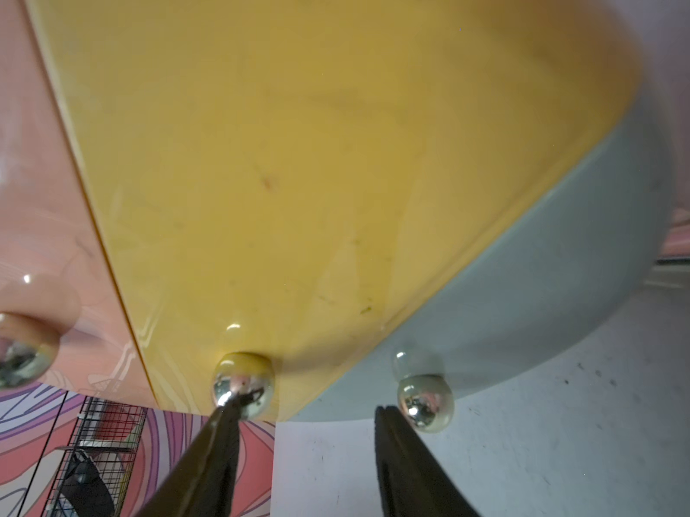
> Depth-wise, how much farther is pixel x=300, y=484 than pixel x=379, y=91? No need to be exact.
0.39 m.
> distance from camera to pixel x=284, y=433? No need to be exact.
0.57 m.
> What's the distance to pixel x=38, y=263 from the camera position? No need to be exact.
0.06 m.
